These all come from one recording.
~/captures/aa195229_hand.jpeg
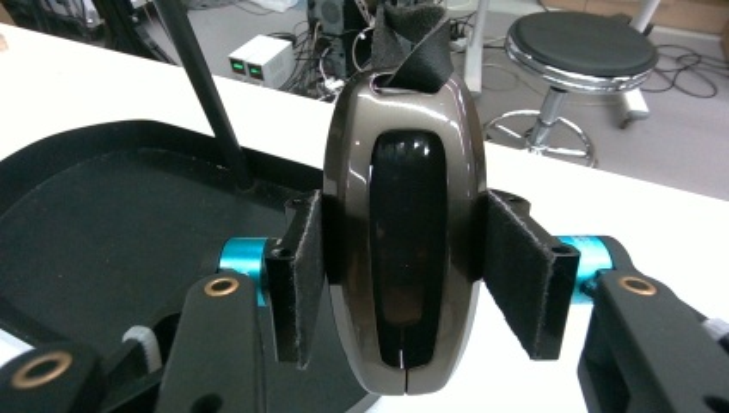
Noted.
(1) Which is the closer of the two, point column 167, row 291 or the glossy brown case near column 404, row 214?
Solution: glossy brown case near column 404, row 214
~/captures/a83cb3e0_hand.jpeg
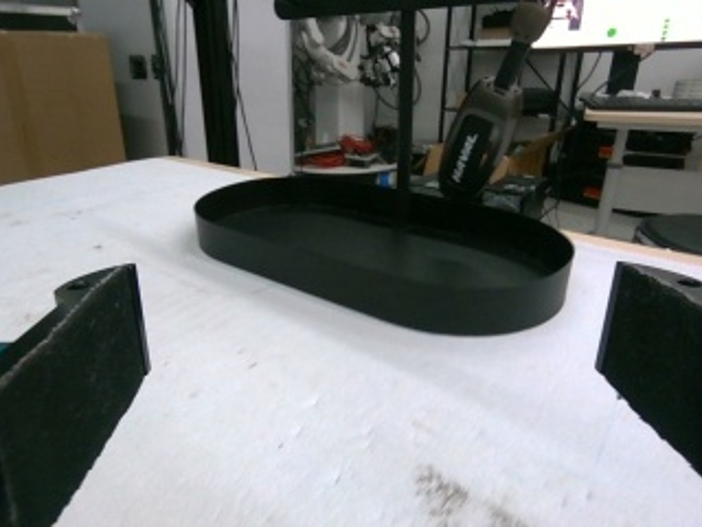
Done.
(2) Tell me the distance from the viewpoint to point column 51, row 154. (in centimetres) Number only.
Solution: 174.3
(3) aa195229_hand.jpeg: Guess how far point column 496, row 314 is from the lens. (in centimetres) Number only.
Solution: 21.3
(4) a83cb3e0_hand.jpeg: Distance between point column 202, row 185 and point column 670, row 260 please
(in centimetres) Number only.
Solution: 48.1
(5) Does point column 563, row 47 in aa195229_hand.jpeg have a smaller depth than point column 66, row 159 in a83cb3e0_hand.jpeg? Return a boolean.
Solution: True
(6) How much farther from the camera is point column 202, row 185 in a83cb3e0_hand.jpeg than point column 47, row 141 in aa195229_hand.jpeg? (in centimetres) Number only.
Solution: 31.4
